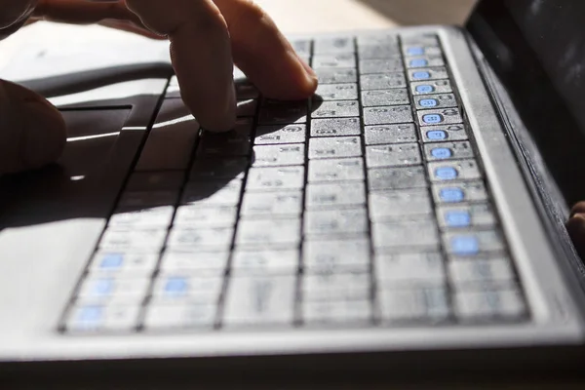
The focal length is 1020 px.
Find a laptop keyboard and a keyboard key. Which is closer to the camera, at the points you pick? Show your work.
Laptop keyboard: at (308, 210), depth ≈ 25.3 cm
Keyboard key: at (489, 304), depth ≈ 22.0 cm
Depths: 22.0 < 25.3
Closer to the camera: keyboard key
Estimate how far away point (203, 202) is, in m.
0.261
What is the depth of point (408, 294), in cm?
22.4
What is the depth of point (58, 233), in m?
0.256
